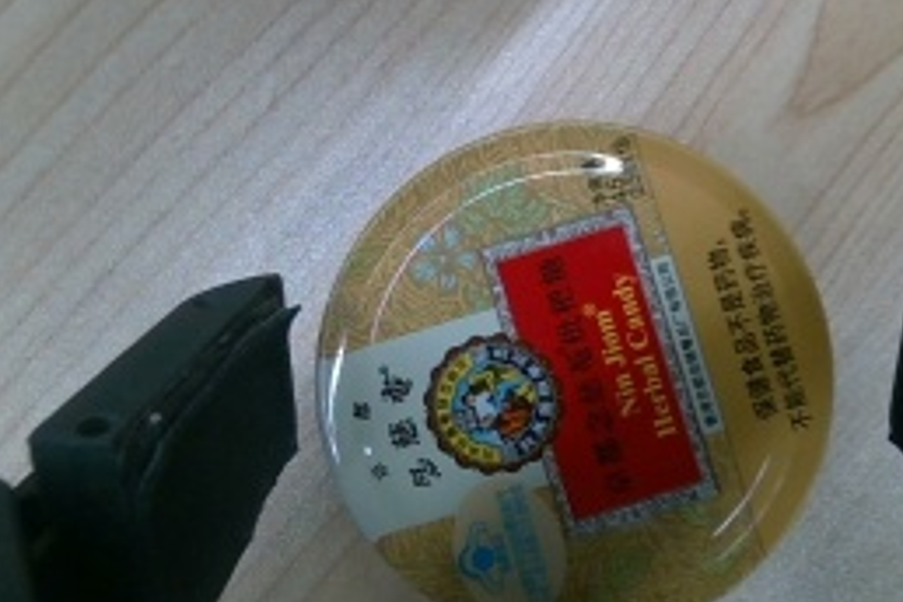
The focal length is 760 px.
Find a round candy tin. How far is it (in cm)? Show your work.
Position in the image: (579, 365)
Edge pixels: (323, 381), (831, 381)
Apparent size = 831 - 323 = 508 px
Physical size ~ 6.7 cm
Depth = focal length * physical size / apparent size = 760 * 6.7 / 508 = 10.0 cm
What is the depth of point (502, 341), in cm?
10.2
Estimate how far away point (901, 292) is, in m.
0.132
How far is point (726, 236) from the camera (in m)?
0.104
